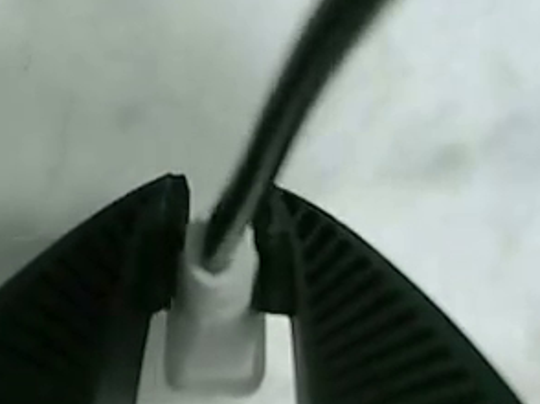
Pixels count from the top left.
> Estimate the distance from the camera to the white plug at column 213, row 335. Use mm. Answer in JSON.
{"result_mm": 129}
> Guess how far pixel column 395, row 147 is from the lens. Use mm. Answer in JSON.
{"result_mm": 147}
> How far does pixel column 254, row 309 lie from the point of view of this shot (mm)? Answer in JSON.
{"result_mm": 128}
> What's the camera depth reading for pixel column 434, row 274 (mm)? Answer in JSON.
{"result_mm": 146}
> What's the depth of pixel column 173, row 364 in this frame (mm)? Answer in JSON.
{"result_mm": 133}
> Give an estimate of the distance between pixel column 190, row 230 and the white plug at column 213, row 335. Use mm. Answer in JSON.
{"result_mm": 16}
